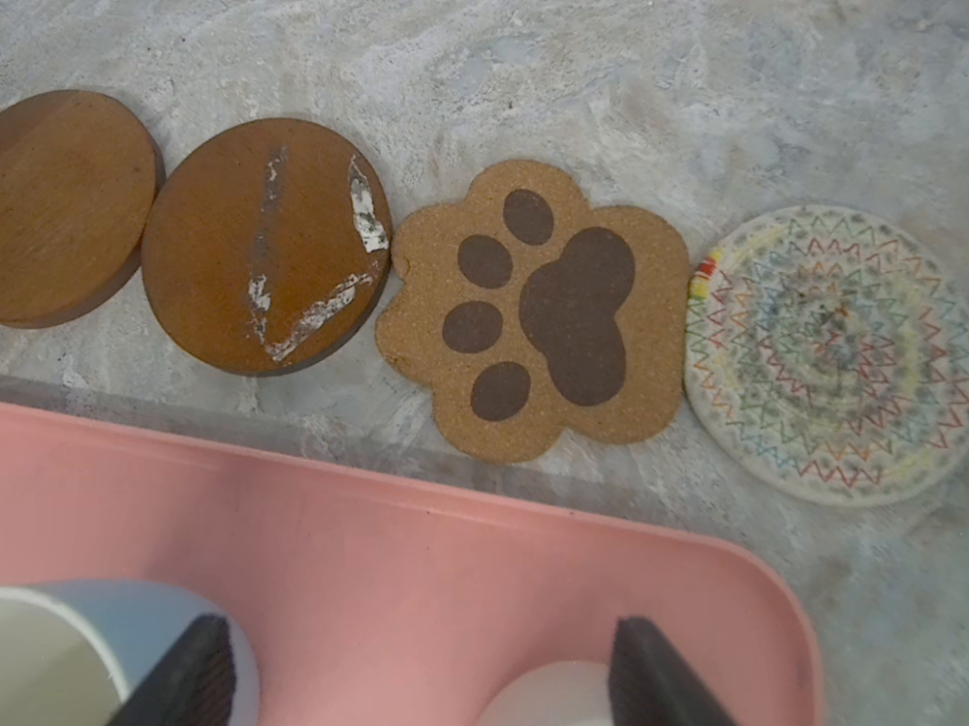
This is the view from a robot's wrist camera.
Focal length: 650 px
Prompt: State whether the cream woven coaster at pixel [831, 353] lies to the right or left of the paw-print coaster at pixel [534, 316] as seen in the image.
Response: right

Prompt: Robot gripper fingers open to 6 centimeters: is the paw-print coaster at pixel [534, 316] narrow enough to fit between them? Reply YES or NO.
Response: NO

